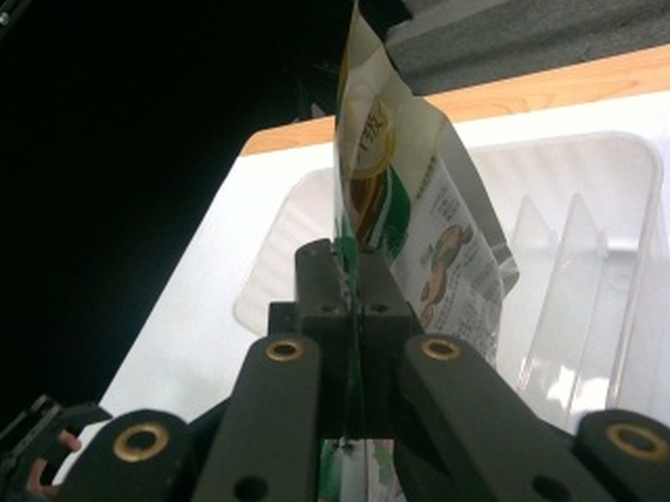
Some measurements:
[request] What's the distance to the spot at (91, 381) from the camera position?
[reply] About 111.7 centimeters from the camera.
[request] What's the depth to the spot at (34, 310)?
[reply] Somewhere near 101.9 centimeters.
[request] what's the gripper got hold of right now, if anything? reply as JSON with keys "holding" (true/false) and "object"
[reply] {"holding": true, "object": "food pouch"}
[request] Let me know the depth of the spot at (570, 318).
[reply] Maybe 25.9 centimeters.
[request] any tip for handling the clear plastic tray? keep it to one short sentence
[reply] Grip it gently by the rim, since the thin plastic could flex or crack if squeezed hard.
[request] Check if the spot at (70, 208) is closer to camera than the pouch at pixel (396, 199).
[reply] no
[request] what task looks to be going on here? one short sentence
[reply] The robot seems to be picking up or moving a packet over a white table with a clear plastic tray on it.
